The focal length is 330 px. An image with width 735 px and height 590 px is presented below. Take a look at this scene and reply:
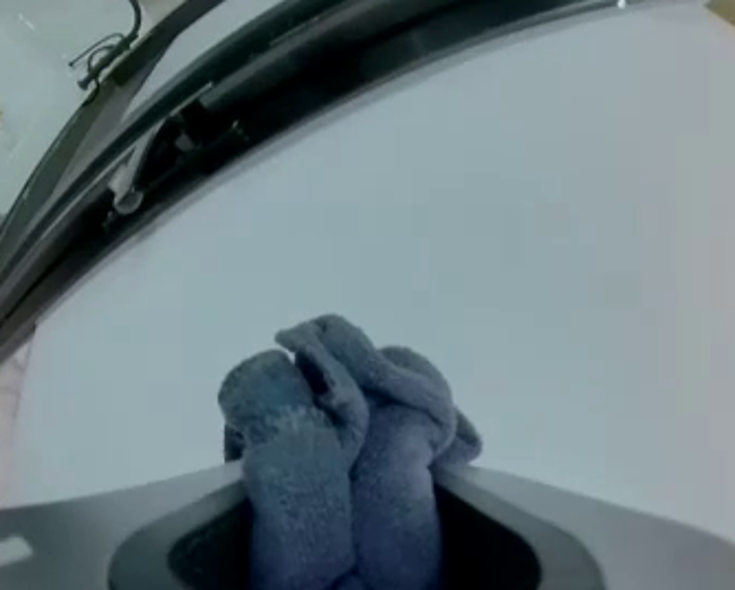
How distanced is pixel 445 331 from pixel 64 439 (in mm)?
347

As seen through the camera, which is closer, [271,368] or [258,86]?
[271,368]

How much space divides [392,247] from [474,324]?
0.200ft

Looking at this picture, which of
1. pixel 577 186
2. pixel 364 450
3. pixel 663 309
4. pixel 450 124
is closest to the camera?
pixel 364 450

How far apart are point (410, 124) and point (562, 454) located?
0.208 meters

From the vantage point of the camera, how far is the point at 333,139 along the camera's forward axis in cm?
23.5

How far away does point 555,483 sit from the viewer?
105 millimetres

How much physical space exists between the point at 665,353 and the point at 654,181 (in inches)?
3.41

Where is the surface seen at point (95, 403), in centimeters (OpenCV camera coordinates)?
(-23.1, 9.3, 22.8)

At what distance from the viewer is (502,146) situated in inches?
6.87

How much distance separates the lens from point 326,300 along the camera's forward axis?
0.585ft

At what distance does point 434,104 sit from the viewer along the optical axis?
0.210 metres

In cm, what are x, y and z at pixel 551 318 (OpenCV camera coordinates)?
(7.7, 1.0, 13.0)

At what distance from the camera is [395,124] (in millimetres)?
217

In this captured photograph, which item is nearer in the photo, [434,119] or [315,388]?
[315,388]

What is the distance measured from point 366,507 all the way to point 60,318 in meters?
0.456

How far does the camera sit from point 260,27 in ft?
0.895

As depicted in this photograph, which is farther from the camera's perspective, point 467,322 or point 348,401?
point 467,322

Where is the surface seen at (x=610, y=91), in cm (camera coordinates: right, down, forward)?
(14.9, -12.5, 16.0)

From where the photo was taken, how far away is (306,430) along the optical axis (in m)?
0.077

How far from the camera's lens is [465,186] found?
0.570ft

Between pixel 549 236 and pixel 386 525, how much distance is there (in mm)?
136

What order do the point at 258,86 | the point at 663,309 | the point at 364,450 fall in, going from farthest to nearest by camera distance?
the point at 258,86 → the point at 663,309 → the point at 364,450
